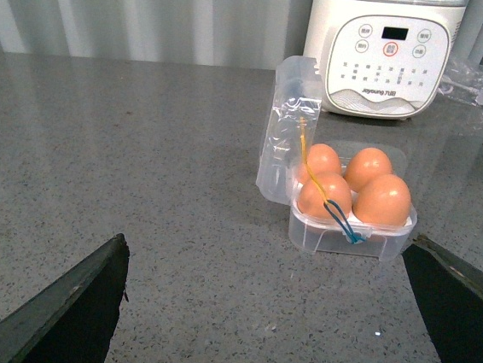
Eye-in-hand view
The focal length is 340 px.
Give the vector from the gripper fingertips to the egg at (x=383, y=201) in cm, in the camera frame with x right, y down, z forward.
[10.6, -0.2, 16.2]
